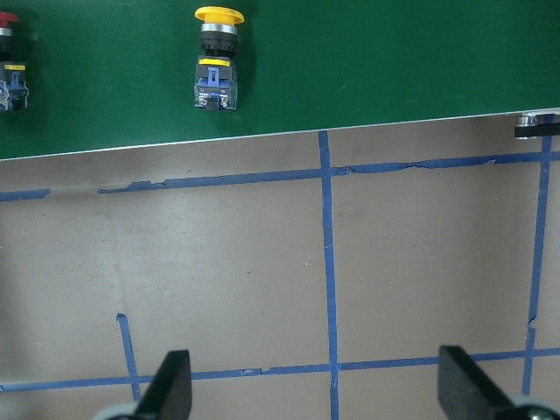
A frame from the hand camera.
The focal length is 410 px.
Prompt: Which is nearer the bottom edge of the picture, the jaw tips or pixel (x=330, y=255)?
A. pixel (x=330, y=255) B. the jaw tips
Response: B

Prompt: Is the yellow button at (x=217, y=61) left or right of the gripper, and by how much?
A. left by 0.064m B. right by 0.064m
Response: A

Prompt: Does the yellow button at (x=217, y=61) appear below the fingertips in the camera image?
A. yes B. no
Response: B

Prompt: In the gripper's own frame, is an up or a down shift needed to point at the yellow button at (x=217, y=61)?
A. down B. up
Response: B

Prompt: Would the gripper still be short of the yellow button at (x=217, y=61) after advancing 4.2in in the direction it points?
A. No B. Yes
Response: B

